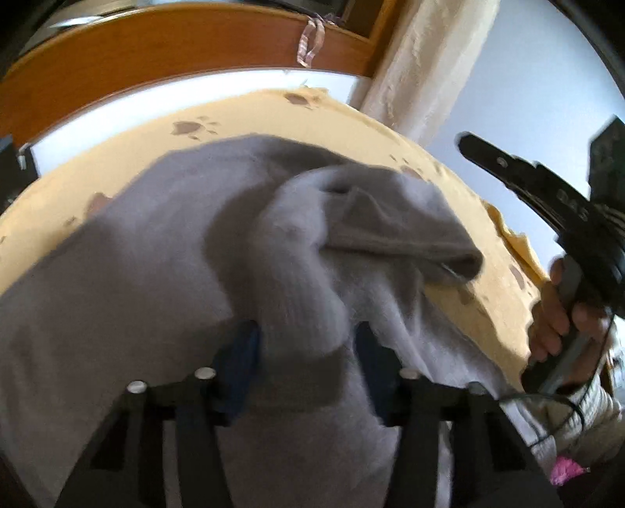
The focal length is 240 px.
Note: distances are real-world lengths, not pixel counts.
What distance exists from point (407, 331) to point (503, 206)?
2.21m

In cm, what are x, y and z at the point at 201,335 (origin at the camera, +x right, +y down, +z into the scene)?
(-5.7, 3.8, 11.6)

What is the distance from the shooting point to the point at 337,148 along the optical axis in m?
0.28

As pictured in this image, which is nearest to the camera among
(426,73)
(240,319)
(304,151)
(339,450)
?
(339,450)

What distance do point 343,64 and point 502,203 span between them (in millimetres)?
1950

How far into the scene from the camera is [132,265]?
0.12 metres

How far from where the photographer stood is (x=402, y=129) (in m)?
0.60

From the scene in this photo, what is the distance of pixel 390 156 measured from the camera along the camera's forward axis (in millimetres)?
313

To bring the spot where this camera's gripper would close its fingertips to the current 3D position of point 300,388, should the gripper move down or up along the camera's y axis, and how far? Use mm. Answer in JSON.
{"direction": "down", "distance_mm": 27}

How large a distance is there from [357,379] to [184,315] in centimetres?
9.9

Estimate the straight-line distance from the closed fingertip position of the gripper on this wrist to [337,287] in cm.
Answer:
3.2

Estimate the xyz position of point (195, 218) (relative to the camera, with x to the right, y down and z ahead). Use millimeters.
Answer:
(-80, -32, 155)

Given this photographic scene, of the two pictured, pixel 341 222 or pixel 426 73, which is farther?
pixel 426 73

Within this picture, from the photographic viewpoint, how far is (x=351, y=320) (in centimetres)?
13.6

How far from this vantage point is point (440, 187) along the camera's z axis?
311mm

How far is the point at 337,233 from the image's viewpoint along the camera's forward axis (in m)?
0.16

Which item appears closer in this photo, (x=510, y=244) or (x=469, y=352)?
(x=469, y=352)

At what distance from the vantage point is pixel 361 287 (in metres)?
0.15

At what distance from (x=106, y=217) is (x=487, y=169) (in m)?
0.27

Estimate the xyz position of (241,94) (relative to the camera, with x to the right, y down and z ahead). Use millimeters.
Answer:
(-108, -277, 313)

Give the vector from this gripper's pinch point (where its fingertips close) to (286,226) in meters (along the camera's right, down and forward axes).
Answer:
(-0.012, -0.056, 0.009)

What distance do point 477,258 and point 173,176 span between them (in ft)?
0.85

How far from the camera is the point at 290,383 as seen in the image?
0.11 meters

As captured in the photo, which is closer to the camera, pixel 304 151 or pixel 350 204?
pixel 350 204

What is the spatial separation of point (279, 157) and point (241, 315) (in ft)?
0.46

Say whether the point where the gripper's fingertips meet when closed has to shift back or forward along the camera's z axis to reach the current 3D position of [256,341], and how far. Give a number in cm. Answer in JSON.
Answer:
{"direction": "back", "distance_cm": 2.9}

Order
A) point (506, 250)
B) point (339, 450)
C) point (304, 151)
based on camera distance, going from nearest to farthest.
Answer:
point (339, 450) < point (304, 151) < point (506, 250)
